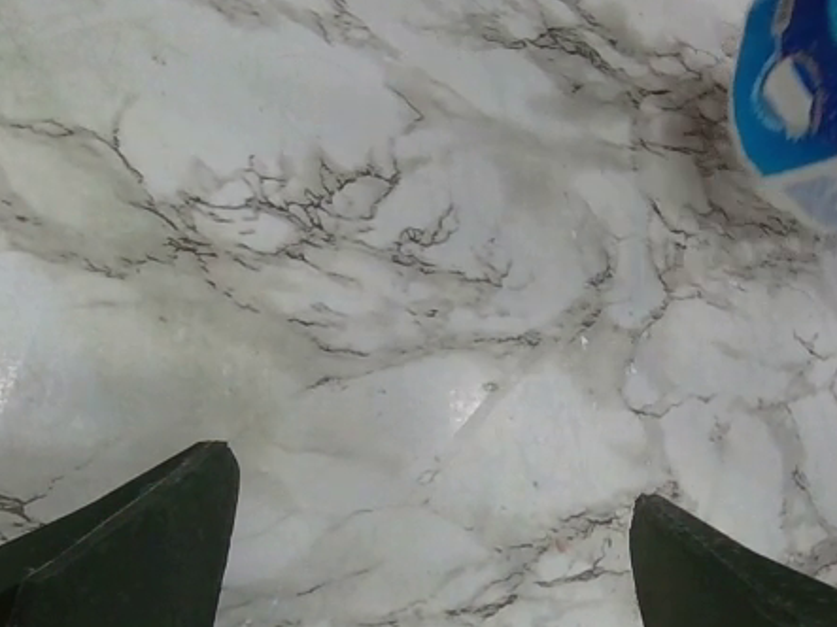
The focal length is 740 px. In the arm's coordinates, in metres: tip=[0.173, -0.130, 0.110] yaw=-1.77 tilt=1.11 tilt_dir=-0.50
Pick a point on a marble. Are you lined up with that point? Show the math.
Marble: pixel (414, 231)
Spot straight below the gripper: (274, 521)
Gap right in the image ≈ 0.048 m
Gap up in the image ≈ 0.106 m
Image right, in the arm's axes = (cos(yaw), sin(yaw)) = (cos(-1.77), sin(-1.77)) = (-0.198, -0.980)
Image up, in the arm's axes = (-sin(yaw), cos(yaw)) = (0.980, -0.198)
Move = gap right × image right + gap up × image up = 0.048 × (-0.198, -0.980) + 0.106 × (0.980, -0.198) = (0.094, -0.068) m
Goal = tip + move = (0.173, -0.130) + (0.094, -0.068) = (0.267, -0.198) m
Distance to move = √(0.094² + (-0.068)²) = 0.116 m
Lined up (within 0.02 m)? 0.116 ≥ 0.02, so no
